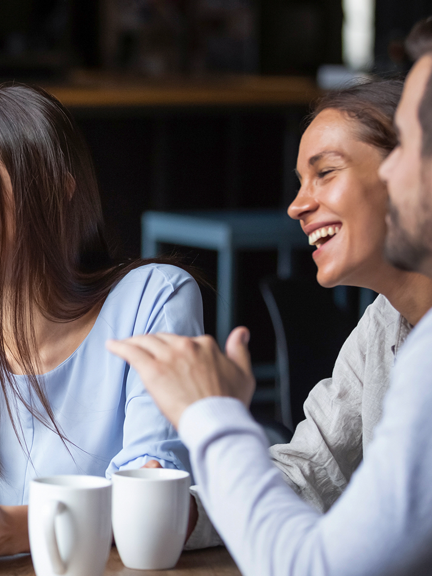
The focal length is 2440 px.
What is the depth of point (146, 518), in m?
2.45
